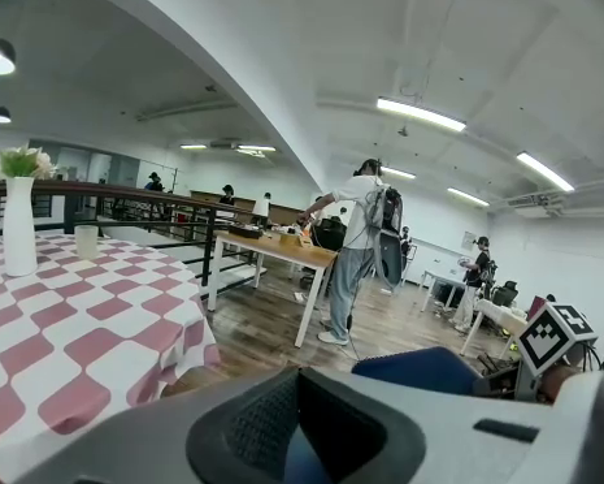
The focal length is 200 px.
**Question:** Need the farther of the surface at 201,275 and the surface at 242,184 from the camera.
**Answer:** The surface at 242,184.

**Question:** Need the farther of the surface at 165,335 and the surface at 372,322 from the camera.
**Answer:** The surface at 372,322.

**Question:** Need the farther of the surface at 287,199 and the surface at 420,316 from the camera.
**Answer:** The surface at 287,199.

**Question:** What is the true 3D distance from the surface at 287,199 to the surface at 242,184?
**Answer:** 1.52 meters.

